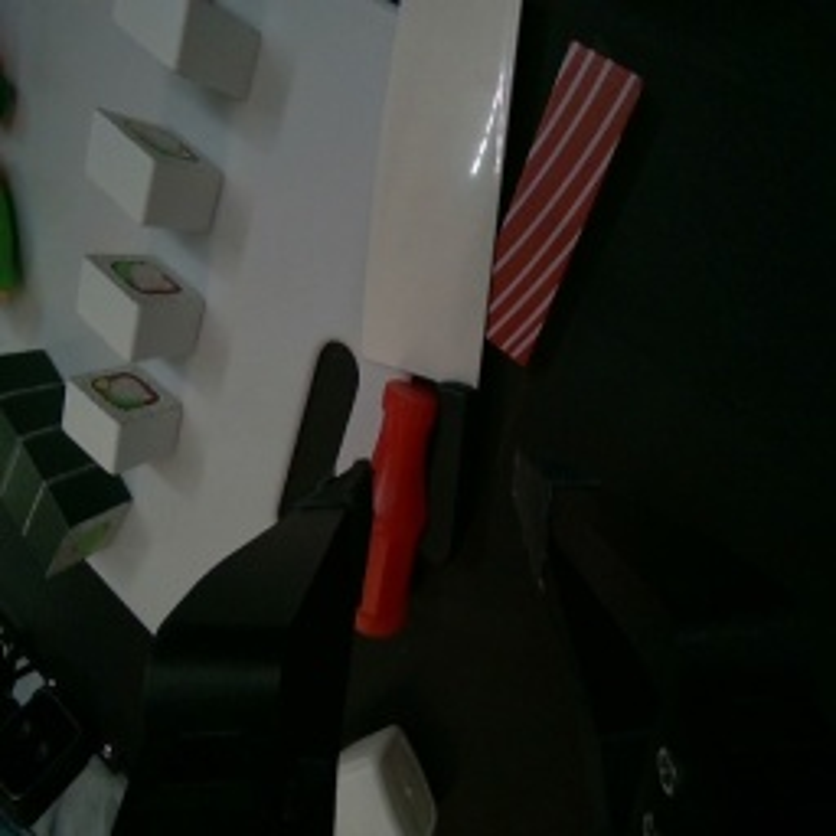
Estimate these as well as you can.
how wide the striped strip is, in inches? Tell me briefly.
Probably around 0.9 inches.
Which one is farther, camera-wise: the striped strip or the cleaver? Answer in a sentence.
The cleaver lies farther out.
